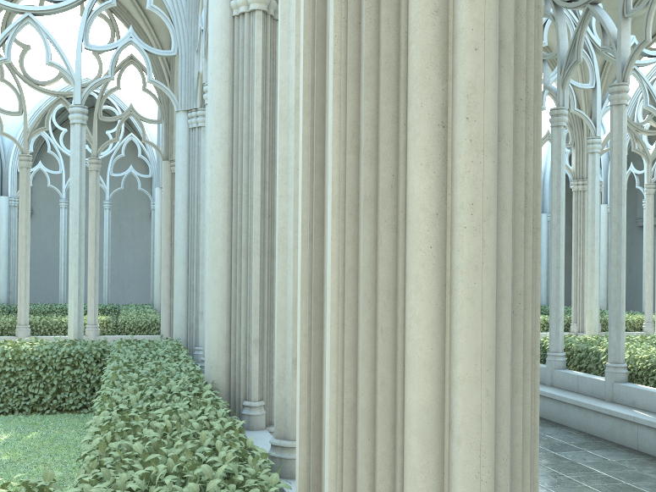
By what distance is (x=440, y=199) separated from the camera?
214cm

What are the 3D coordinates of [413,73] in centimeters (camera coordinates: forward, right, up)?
(218, 24, 49)

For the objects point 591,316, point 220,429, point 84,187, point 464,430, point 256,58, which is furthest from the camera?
point 591,316

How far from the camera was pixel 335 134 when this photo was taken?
90.0 inches

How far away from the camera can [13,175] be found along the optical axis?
72.6ft

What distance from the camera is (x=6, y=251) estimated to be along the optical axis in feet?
71.5

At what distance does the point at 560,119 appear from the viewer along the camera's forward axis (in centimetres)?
1010

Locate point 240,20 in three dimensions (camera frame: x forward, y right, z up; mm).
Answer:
(5937, -684, 1760)

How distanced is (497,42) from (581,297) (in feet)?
52.7

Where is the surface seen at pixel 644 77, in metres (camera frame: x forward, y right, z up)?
(12.38, 5.12, 2.72)

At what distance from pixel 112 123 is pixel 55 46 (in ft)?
57.4

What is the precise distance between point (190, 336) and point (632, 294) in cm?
2224

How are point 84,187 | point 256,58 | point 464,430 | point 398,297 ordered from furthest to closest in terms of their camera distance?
1. point 84,187
2. point 256,58
3. point 398,297
4. point 464,430

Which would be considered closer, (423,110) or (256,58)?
(423,110)

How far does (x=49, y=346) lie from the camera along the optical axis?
354 inches

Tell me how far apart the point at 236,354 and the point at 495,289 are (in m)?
3.99

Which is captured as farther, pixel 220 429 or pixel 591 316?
pixel 591 316

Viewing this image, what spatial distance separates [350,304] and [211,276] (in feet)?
12.5

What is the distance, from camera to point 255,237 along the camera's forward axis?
5.78 m

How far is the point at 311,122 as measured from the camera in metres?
2.68

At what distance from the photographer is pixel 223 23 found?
5.99 m

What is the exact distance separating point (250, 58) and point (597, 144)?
7970 mm

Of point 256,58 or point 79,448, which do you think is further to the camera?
point 79,448
